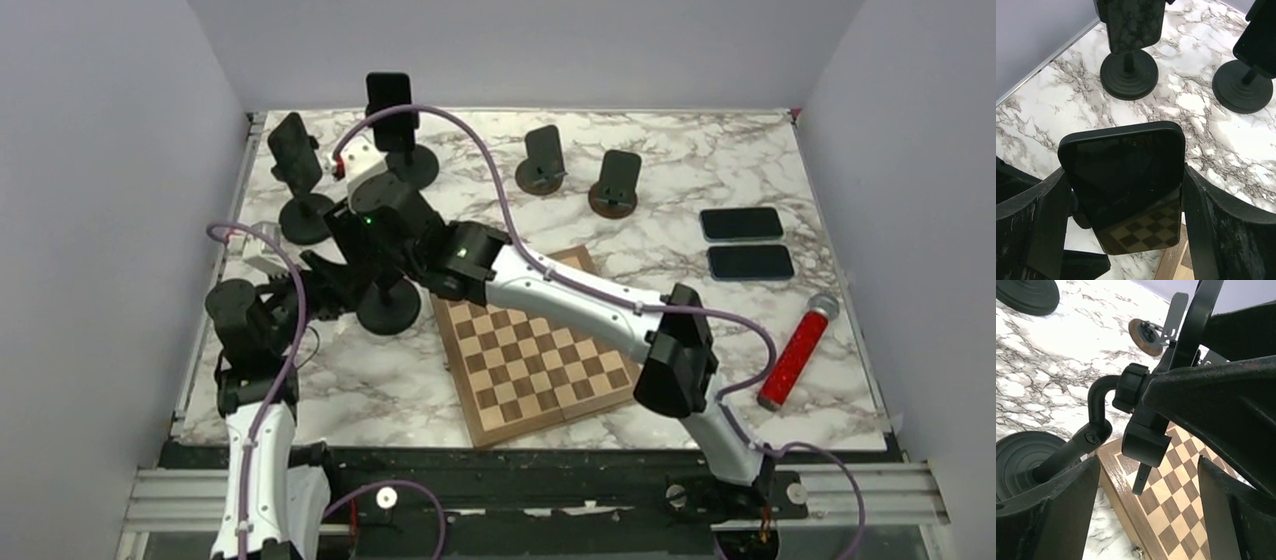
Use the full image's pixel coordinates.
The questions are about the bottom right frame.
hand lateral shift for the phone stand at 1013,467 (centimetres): left by 14.8
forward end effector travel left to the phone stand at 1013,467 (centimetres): 5.6
